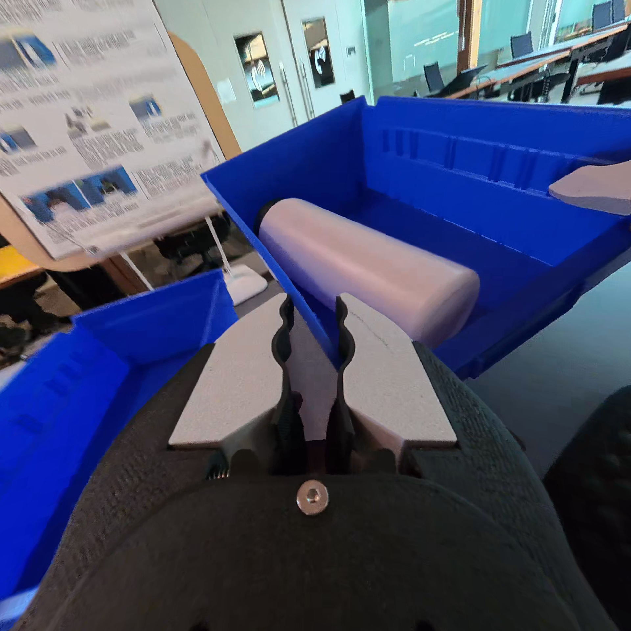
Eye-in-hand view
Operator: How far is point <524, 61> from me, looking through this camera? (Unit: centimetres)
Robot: Around 298.7 cm.
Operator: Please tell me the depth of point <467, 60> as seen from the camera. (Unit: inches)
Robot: Around 133.3 in.
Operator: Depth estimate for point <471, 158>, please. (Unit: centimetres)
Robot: Around 22.9 cm.
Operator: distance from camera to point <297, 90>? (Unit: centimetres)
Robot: Around 420.9 cm.
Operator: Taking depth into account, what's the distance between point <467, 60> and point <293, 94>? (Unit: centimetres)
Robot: Around 244.2 cm.
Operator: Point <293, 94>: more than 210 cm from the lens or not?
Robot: Yes.
